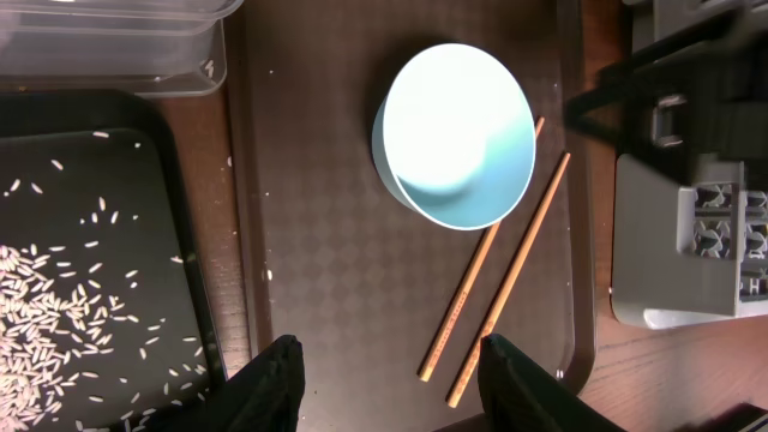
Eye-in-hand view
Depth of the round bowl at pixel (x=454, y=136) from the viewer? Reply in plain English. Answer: From the viewpoint of this photo, the round bowl at pixel (x=454, y=136) is 300 mm away.
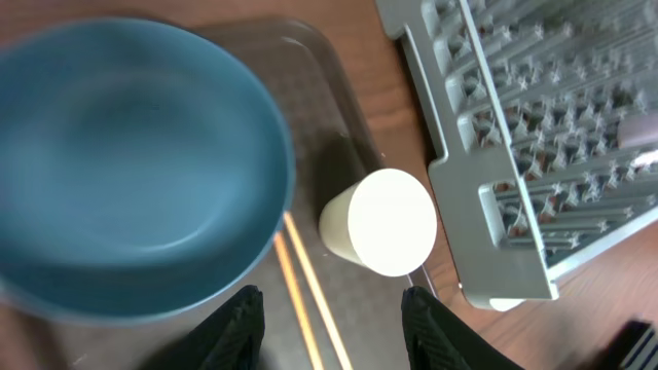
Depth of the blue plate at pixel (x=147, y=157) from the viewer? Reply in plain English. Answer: From the viewpoint of this photo, the blue plate at pixel (x=147, y=157) is 262 mm away.
